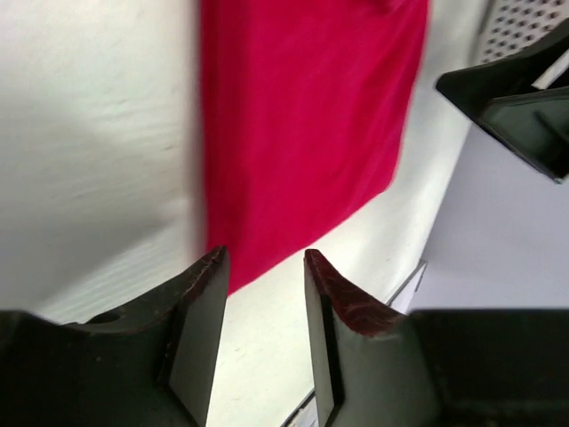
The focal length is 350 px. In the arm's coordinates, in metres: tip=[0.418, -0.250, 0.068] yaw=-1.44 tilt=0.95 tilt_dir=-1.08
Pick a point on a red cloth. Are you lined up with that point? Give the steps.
Red cloth: pixel (307, 79)
Where the gripper would land if lowered straight down: (206, 225)
Offset right in the picture ≈ 0.063 m
Offset up in the picture ≈ 0.058 m
Picture right, in the arm's axes = (cos(yaw), sin(yaw)) = (cos(-1.44), sin(-1.44)) = (0.130, -0.991)
Picture up, in the arm's axes = (-sin(yaw), cos(yaw)) = (0.991, 0.130)
Move = offset right · picture right + offset up · picture up = 0.063 · (0.130, -0.991) + 0.058 · (0.991, 0.130) = (0.066, -0.055) m
New position = tip + move = (0.418, -0.250) + (0.066, -0.055) = (0.484, -0.305) m
Distance to move = √(0.066² + (-0.055)²) = 0.086 m
Lined up (within 0.02 m)? 0.086 ≥ 0.02, so no
